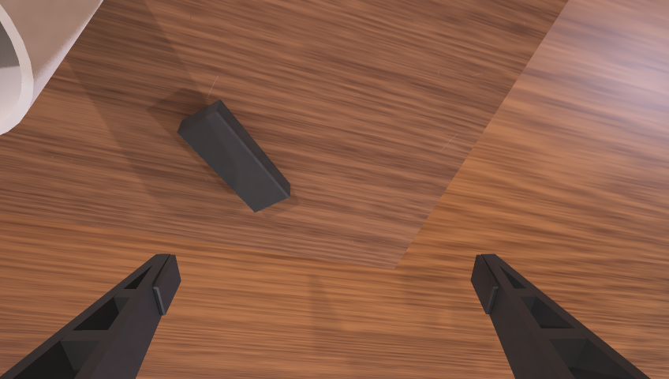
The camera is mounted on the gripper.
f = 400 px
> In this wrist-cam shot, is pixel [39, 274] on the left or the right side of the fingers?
left
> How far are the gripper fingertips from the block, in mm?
Approximately 125 millimetres.
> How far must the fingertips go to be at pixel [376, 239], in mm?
Pixel [376, 239] is 186 millimetres away.
